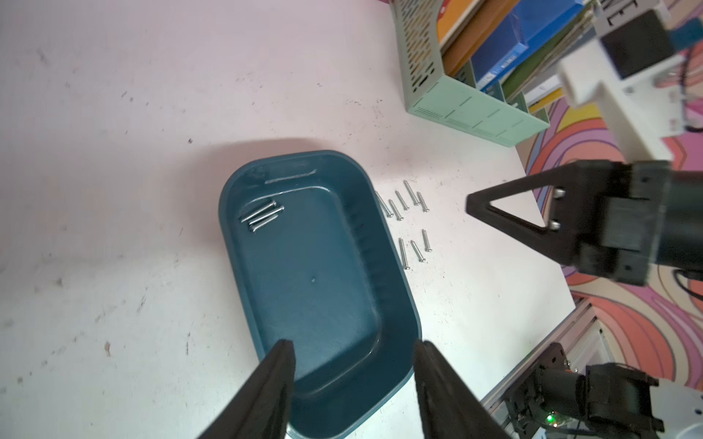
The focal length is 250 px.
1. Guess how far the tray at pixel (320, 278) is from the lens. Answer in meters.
It's about 0.30m away.
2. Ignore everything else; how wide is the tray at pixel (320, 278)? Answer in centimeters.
Approximately 16cm.
